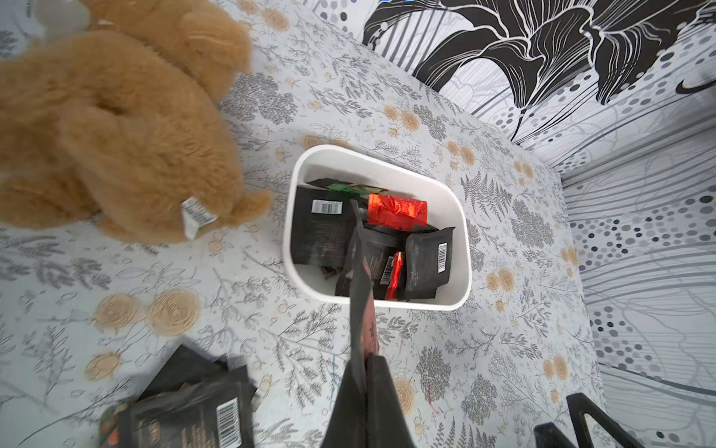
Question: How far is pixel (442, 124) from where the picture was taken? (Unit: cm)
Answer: 50.6

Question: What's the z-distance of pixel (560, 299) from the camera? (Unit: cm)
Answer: 52.6

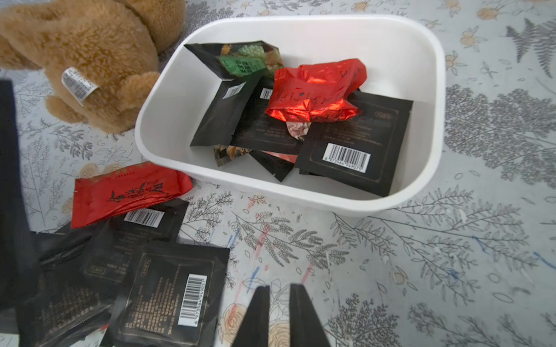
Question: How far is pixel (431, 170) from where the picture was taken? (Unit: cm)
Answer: 13.2

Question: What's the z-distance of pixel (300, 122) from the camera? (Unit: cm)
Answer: 21.6

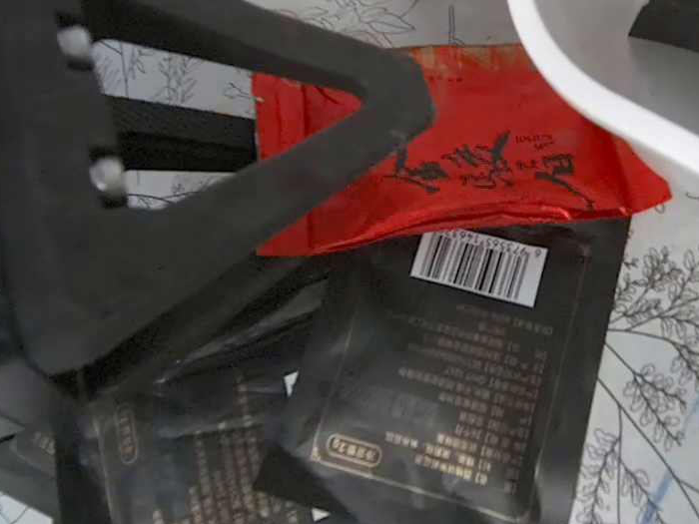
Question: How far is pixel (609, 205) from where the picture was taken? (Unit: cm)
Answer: 16.6

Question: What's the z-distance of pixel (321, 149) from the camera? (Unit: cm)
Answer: 13.4

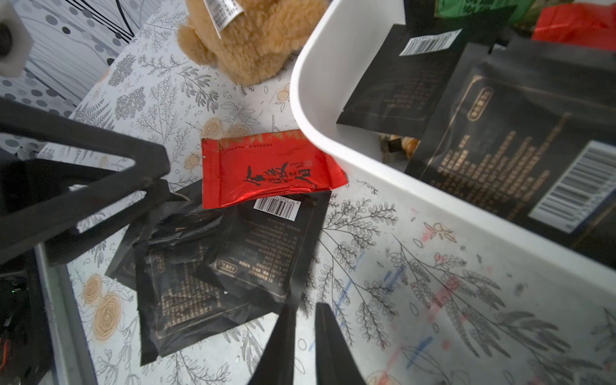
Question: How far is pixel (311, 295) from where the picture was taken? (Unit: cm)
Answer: 15.2

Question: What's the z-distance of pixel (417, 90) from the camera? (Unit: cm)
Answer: 13.3

